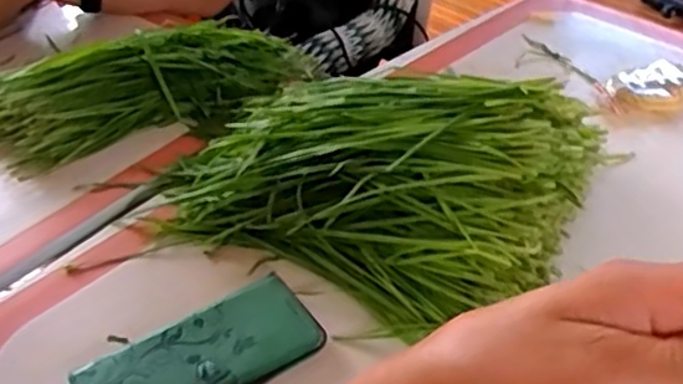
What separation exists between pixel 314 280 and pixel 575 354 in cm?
37.8

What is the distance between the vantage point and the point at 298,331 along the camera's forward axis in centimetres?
52.5

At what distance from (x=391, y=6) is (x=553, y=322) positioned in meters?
0.975

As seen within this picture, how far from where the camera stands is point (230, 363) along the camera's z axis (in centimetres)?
51.5

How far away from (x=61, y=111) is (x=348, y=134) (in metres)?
0.294

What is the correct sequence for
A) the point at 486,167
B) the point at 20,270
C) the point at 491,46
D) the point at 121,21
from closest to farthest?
the point at 486,167 → the point at 20,270 → the point at 491,46 → the point at 121,21

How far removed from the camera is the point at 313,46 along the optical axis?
1.015 meters

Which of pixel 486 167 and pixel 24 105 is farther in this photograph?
pixel 24 105

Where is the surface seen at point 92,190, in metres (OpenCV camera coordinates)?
(-0.223, -0.001, 0.691)

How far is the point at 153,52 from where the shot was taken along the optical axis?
2.466ft

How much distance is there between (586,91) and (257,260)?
381mm

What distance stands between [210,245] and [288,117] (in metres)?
0.123

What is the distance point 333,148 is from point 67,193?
10.32 inches

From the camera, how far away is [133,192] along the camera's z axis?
687 mm

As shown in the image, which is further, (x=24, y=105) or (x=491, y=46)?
(x=491, y=46)

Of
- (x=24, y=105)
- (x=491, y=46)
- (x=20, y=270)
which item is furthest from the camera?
(x=491, y=46)

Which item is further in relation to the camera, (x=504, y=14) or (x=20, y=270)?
(x=504, y=14)

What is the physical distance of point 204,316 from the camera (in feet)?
1.804

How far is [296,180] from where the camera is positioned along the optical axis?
59.1 centimetres

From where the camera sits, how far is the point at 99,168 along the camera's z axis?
706 millimetres

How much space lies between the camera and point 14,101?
70.5 cm

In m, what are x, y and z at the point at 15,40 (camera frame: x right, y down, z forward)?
(-0.388, -0.180, 0.917)

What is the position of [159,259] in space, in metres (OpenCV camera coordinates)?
(-0.146, 0.054, 0.619)
